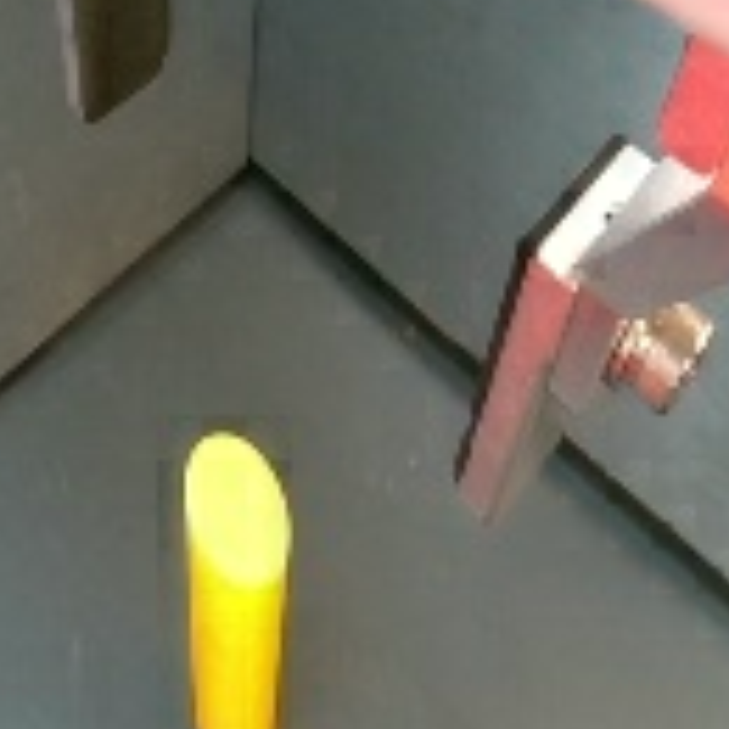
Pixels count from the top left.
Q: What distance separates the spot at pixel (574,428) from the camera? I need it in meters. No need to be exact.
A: 0.35
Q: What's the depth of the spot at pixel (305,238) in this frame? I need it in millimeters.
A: 400
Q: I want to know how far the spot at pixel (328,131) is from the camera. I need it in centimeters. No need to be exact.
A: 39
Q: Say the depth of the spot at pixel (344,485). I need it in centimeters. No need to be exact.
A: 34
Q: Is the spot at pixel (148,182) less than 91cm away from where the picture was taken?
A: yes
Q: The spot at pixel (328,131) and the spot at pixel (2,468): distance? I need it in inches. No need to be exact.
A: 7
